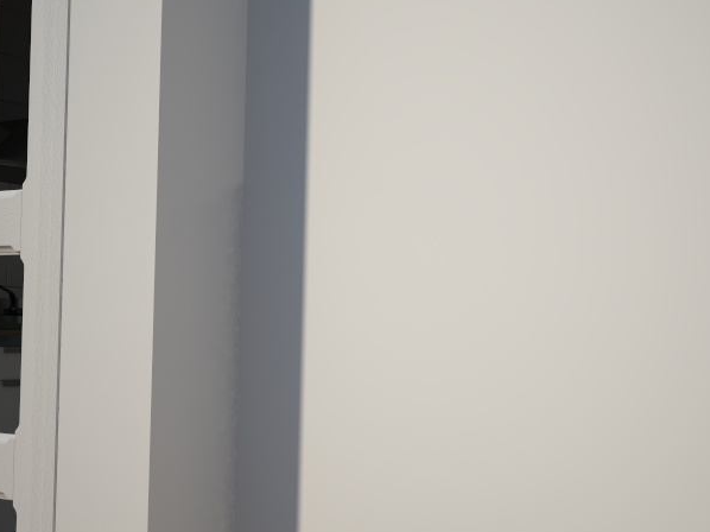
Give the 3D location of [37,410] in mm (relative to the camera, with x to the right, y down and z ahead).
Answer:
(-530, 242, 1787)

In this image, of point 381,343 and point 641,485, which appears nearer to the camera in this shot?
point 641,485

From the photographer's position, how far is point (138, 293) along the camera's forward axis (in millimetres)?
1676

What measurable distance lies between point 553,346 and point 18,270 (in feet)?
11.4

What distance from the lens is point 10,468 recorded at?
1893mm

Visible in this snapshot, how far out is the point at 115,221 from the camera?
1713 mm

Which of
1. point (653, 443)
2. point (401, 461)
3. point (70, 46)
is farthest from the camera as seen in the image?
point (70, 46)

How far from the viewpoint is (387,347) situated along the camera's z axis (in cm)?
166

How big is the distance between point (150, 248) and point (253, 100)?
34 centimetres

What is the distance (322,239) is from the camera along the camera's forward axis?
1.75 metres

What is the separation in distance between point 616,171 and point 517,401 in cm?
36

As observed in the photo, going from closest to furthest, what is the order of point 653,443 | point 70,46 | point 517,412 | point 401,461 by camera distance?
point 653,443, point 517,412, point 401,461, point 70,46

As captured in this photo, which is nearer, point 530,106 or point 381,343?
point 530,106

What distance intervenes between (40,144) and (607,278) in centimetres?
98

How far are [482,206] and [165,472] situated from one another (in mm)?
650

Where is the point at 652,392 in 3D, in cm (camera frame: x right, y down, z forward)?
(41, 17, 143)

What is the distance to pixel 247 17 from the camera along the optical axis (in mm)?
1865

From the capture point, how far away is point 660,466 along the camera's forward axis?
1412mm

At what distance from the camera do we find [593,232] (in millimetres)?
1490

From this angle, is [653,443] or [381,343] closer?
[653,443]

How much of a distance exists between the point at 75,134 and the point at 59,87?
0.09 meters

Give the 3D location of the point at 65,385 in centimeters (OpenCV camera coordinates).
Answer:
(-47, 20, 175)

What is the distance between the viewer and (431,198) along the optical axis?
5.38 ft
